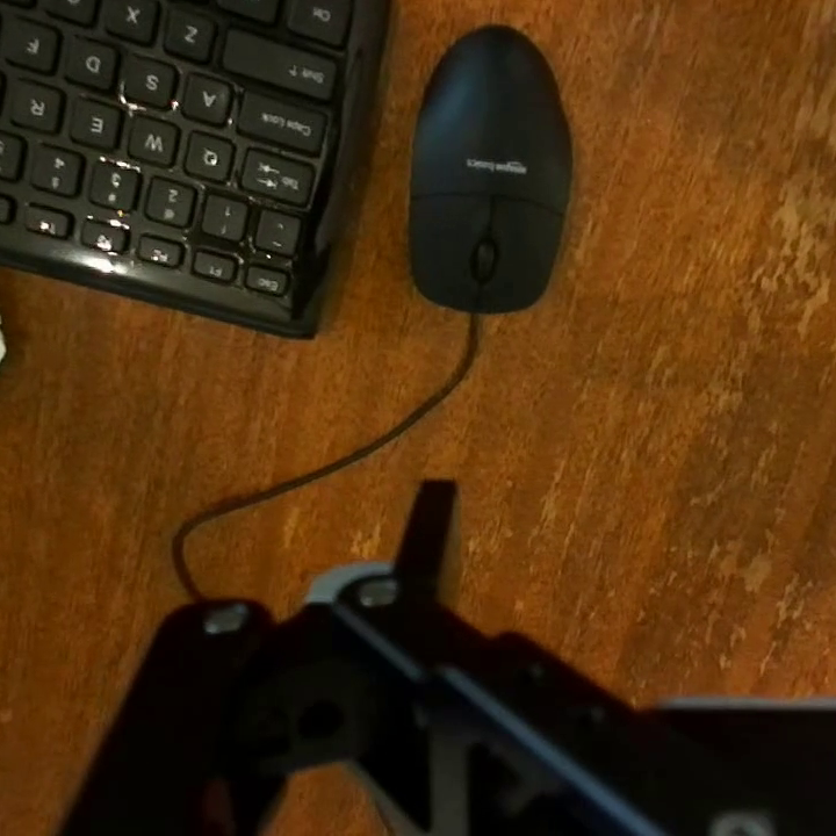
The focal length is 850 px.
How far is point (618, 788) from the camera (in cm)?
7.3
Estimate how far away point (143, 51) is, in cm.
29.1
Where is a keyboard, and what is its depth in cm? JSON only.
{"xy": [107, 143], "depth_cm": 29.3}
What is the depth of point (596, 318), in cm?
36.4
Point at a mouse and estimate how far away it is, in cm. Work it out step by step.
Location: (495, 146)
Edge pixels: (412, 165), (572, 173)
Span in the image = sqrt((572 - 412)^2 + (173 - 165)^2) = 160 px
Physical span: about 5.9 cm
Distance from the camera = focal length * physical span / span in the image = 850 * 5.9 / 160 = 31.3 cm
